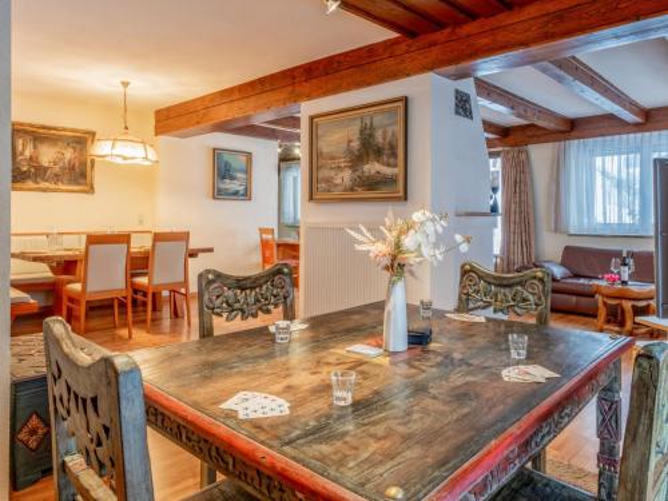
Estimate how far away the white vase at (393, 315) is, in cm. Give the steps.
Edge pixels: (394, 277), (395, 352)
True size ≈ 23.7 cm
Size in pixels = √((395 - 394)² + (352 - 277)²) = 75 px
Focal length ≈ 470 px
Distance = focal length × true size / size in pixels = 470 × 23.7 / 75 = 148.5 cm
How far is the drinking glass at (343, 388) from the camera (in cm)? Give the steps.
Edge pixels: (343, 370), (343, 406)
True size ≈ 8.2 cm
Size in pixels = 406 - 370 = 36 px
Distance = focal length × true size / size in pixels = 470 × 8.2 / 36 = 107.1 cm
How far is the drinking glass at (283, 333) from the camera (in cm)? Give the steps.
Edge pixels: (282, 320), (282, 343)
True size ≈ 7.6 cm
Size in pixels = 343 - 320 = 23 px
Distance = focal length × true size / size in pixels = 470 × 7.6 / 23 = 155.3 cm
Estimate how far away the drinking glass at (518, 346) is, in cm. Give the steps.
Edge pixels: (518, 333), (518, 360)
True size ≈ 8.1 cm
Size in pixels = 360 - 333 = 27 px
Distance = focal length × true size / size in pixels = 470 × 8.1 / 27 = 141.0 cm
